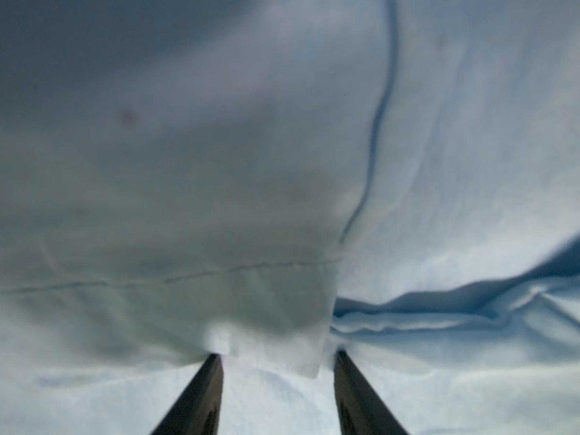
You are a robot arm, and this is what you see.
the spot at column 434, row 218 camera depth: 6.1 cm
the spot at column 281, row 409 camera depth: 10.5 cm
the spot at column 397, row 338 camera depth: 7.9 cm
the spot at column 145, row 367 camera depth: 8.4 cm
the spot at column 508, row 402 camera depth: 8.6 cm
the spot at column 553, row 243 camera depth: 6.7 cm
